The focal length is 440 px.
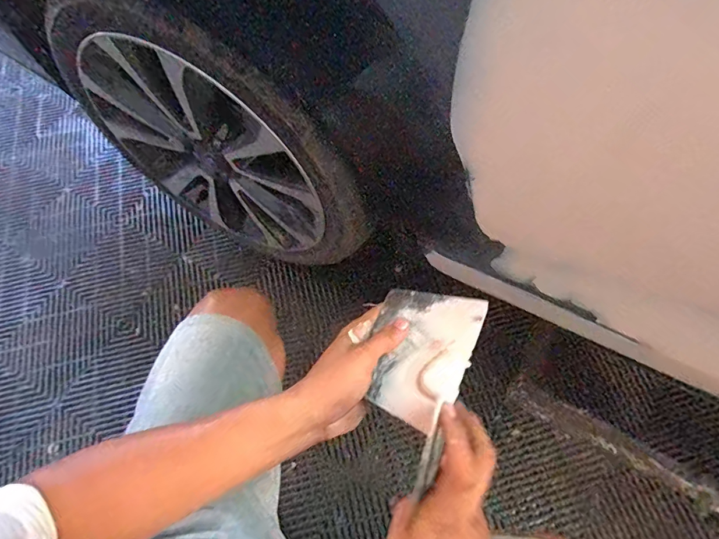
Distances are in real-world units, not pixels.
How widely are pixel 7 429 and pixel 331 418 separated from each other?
2.918 feet

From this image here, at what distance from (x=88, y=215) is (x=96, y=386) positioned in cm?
44.1

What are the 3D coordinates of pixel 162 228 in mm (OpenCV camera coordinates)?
(-501, -104, 1116)

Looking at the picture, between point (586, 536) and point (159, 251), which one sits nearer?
point (586, 536)

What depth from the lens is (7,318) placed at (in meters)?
1.008

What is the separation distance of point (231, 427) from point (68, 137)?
1.183 meters

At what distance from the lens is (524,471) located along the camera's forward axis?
86.4 centimetres

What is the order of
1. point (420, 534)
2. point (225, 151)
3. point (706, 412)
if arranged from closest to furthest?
1. point (420, 534)
2. point (225, 151)
3. point (706, 412)

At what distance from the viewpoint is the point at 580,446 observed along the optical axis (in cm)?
87.6

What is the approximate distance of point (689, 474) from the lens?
837 mm

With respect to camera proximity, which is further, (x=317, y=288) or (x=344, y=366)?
(x=317, y=288)

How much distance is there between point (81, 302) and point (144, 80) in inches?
22.91

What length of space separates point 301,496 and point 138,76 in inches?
31.15

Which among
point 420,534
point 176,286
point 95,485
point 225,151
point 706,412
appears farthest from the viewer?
point 176,286

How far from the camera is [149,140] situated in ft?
2.698

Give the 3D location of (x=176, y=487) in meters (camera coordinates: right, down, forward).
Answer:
(-0.158, 0.188, 0.378)

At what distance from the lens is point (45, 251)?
1.077 meters

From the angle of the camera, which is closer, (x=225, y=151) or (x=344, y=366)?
(x=344, y=366)

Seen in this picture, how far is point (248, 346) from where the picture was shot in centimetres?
58.9

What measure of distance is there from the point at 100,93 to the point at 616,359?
110.1 centimetres

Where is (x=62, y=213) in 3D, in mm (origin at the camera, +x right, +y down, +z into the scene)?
(-766, -143, 1131)

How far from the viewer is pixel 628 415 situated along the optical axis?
0.883m

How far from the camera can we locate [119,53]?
2.129 feet
